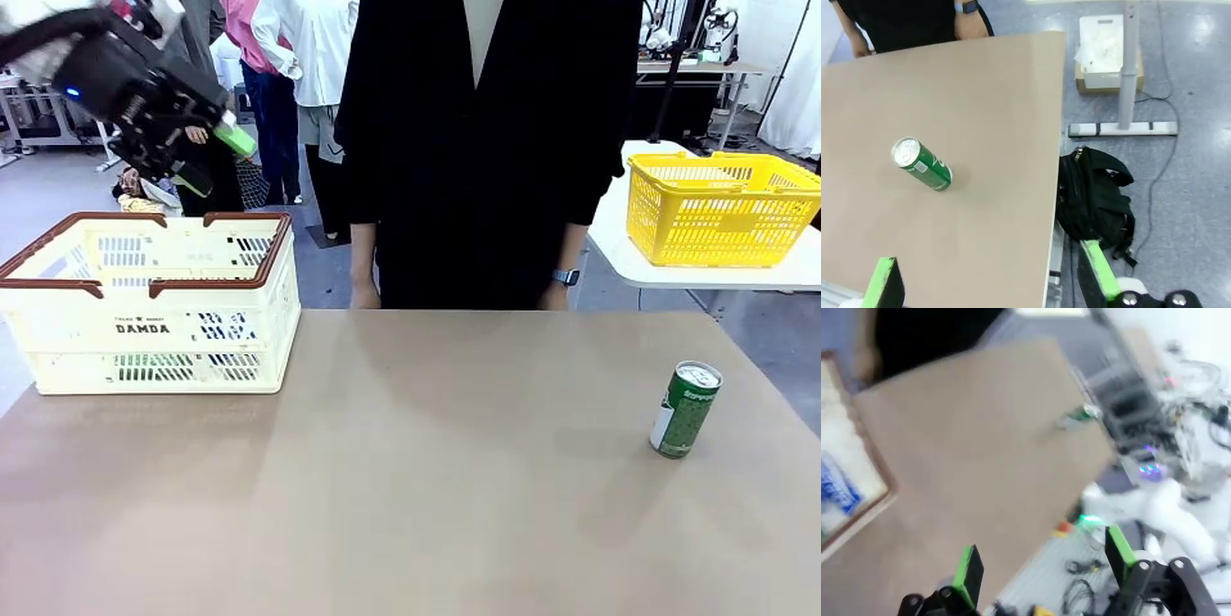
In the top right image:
<question>From the camera, how far is the black bag at pixel column 1097, row 194 (cm)?</question>
<answer>About 109.3 cm.</answer>
<question>From the camera, how far is point column 1147, row 259 (cm)?</question>
<answer>About 129.0 cm.</answer>
<question>From the camera, how far is point column 1104, row 26 (cm)?</question>
<answer>About 160.3 cm.</answer>
